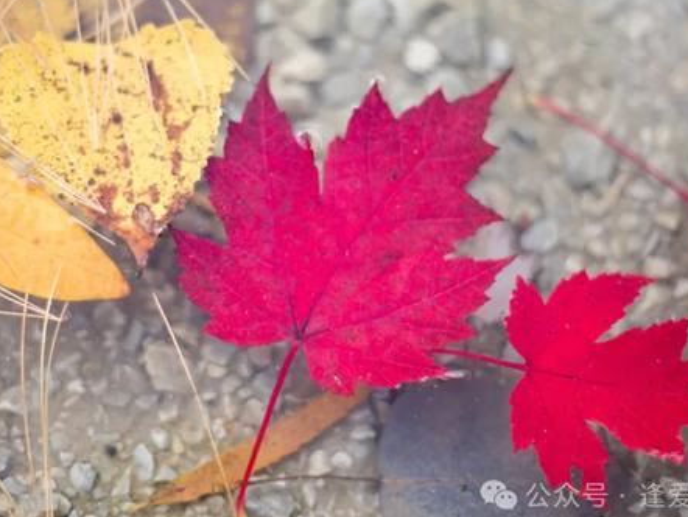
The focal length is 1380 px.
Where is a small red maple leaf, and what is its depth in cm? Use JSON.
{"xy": [346, 242], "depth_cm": 28.3}
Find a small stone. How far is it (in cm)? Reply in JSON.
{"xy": [319, 7], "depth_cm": 33.7}
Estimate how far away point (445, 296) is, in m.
0.279
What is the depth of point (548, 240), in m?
0.322
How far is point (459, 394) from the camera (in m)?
0.304
